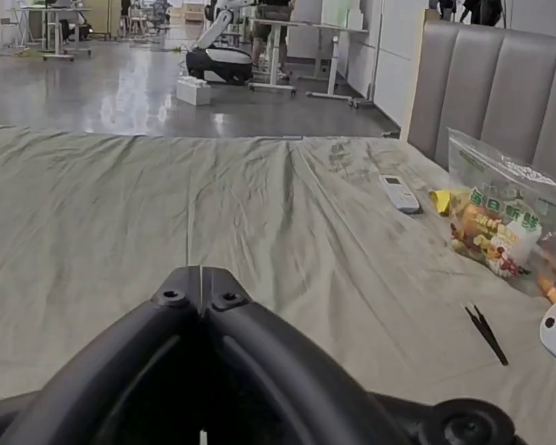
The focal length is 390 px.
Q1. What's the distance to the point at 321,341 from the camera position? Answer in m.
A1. About 0.43 m.

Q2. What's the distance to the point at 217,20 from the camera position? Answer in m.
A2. About 3.46 m.

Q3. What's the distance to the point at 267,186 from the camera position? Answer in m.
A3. About 0.75 m.

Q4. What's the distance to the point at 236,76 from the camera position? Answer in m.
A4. About 3.70 m.

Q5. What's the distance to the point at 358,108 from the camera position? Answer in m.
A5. About 3.42 m.

